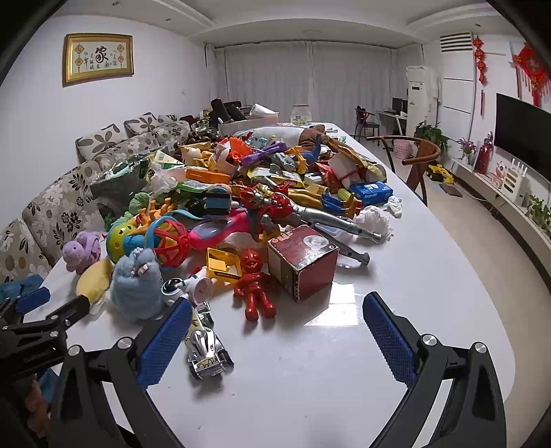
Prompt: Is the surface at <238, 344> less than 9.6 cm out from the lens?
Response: Nope.

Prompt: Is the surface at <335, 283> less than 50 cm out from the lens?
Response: Yep.

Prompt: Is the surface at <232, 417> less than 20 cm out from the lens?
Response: Yep.

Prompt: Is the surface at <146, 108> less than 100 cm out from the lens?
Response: Nope.

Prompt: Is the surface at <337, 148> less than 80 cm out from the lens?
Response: Yep.

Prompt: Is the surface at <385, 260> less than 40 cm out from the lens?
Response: Yep.

